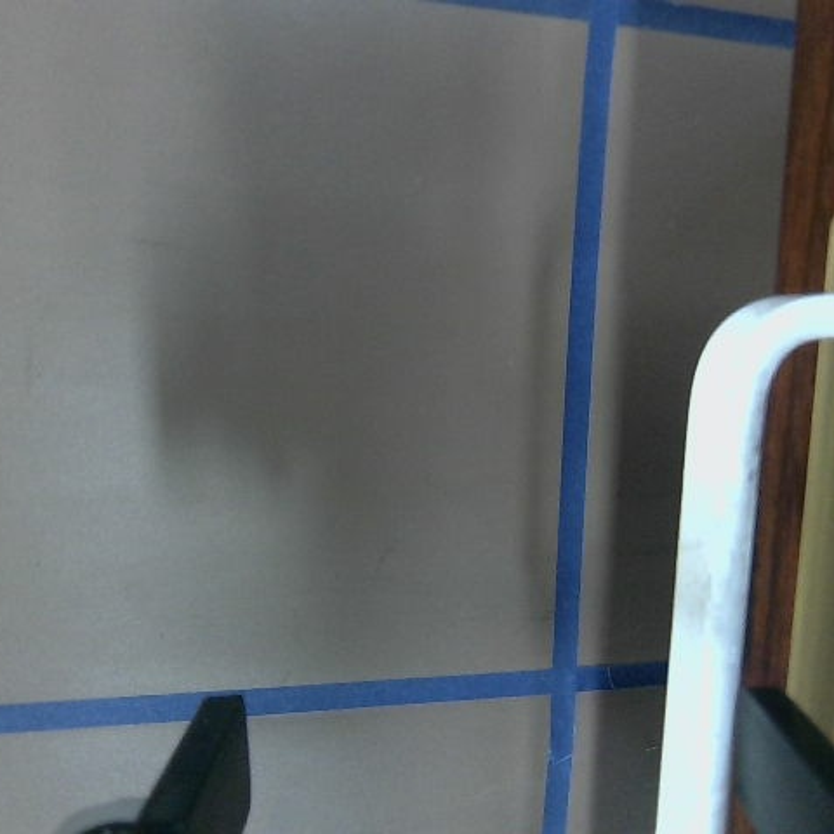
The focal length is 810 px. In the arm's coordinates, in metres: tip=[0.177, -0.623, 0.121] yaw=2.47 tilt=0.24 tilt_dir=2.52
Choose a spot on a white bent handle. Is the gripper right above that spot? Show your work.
White bent handle: at (749, 346)
Spot straight below the gripper: (377, 550)
Error right in the image ≈ 0.039 m
Error up in the image ≈ 0.072 m
Image right, in the arm's axes = (cos(yaw), sin(yaw)) = (cos(2.47), sin(2.47)) = (-0.783, 0.622)
Image up, in the arm's axes = (-sin(yaw), cos(yaw)) = (-0.622, -0.783)
Move = error right * image right + error up * image up = 0.039 * (-0.783, 0.622) + 0.072 * (-0.622, -0.783) = (-0.075, -0.032) m
Goal = tip + move = (0.177, -0.623) + (-0.075, -0.032) = (0.102, -0.655) m
Length of the move = sqrt((-0.075)^2 + (-0.032)^2) = 0.082 m
Lined up (within 0.02 m)? 0.082 >= 0.02, so no
